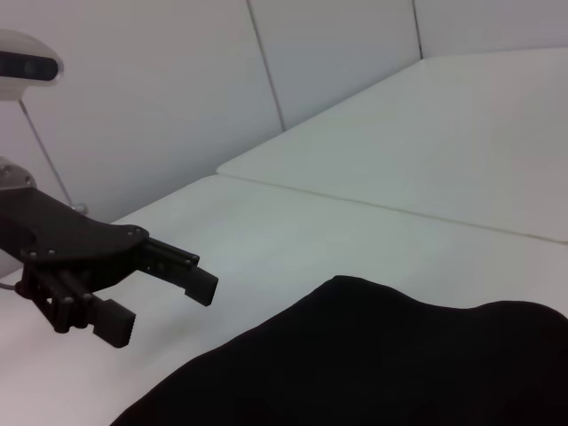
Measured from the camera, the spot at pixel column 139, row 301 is 569 millimeters away.
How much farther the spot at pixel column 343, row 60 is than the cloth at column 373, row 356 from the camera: 702 millimeters.
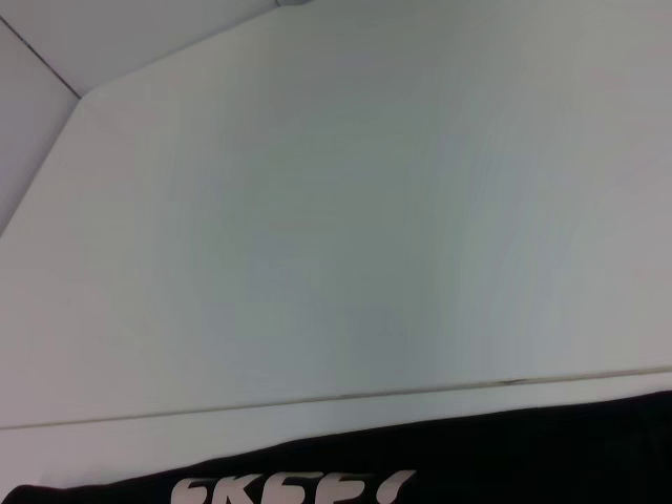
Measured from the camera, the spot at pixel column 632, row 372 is 345 millimeters away.
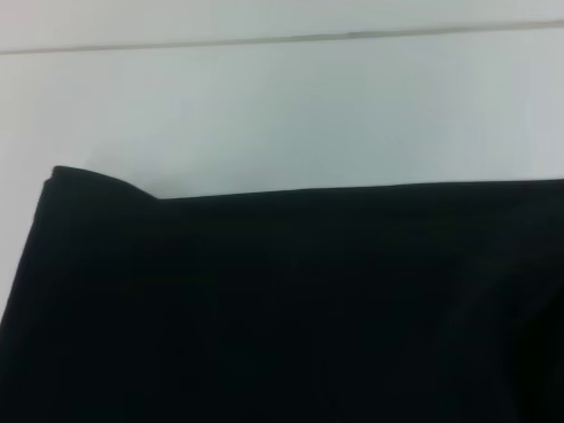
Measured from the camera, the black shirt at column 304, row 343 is 278 millimeters away.
